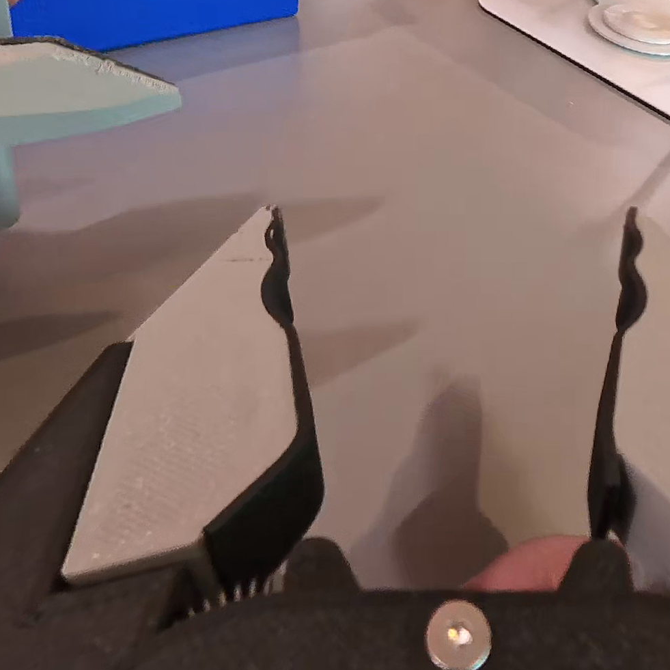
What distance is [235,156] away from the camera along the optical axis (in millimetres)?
281

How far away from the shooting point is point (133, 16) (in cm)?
32.8

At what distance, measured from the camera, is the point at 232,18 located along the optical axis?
0.353 m

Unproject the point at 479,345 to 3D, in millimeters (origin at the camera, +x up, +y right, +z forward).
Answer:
(-3, 57, 209)

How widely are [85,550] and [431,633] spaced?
0.129ft

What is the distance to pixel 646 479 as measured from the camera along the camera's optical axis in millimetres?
64

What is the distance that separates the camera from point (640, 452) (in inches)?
2.64

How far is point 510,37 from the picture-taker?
35.7 centimetres

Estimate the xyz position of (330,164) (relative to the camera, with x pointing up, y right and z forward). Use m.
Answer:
(0.088, 0.000, 0.277)

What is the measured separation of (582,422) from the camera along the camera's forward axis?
18.8 cm

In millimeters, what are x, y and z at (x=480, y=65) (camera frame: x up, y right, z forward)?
(180, 96, 333)

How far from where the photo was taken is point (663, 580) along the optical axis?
0.066 metres

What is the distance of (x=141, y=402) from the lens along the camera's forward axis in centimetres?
8.7
